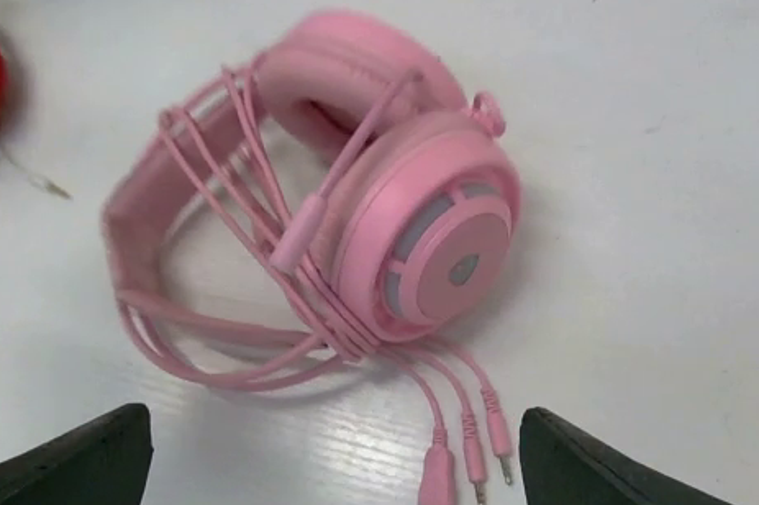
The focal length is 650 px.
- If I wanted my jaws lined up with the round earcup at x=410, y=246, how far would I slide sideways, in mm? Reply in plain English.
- The lateral offset of the round earcup at x=410, y=246 from the gripper fingertips is 26 mm right.
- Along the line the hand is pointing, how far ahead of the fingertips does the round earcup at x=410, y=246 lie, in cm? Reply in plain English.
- Depth-wise, along the approach, the round earcup at x=410, y=246 lies in front of the fingers by 11.3 cm.
